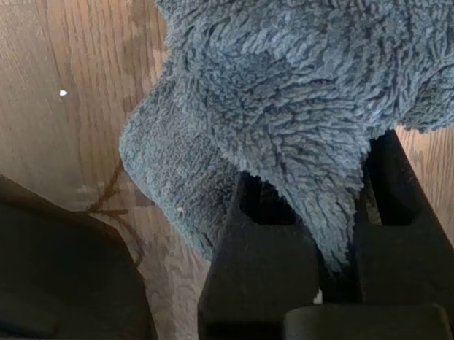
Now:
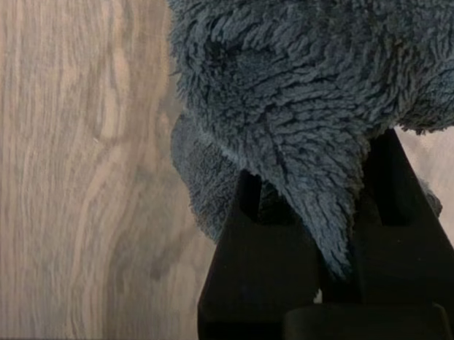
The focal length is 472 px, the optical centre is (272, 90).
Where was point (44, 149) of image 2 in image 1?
out of view
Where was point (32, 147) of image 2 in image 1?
out of view
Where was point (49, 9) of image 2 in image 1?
out of view
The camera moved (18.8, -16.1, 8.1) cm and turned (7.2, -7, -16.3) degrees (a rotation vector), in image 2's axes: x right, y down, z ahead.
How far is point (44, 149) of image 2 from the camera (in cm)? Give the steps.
Same point in image 1: out of view, so can't triangulate
Depth: about 35.4 cm
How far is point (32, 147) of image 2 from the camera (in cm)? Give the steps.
Same point in image 1: out of view, so can't triangulate
Depth: about 35.4 cm
